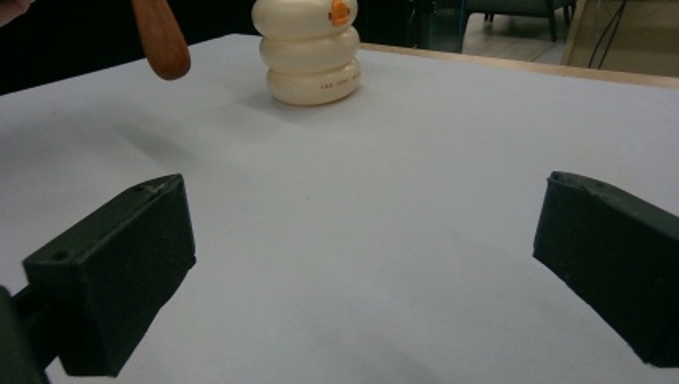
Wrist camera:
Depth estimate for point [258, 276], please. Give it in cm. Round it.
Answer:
18 cm
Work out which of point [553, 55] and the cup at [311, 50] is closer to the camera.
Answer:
the cup at [311, 50]
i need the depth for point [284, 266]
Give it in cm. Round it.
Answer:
19 cm
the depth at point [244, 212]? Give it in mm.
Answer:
229 mm
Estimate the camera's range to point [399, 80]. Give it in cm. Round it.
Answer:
40 cm
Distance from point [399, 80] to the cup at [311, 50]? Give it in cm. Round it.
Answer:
12 cm
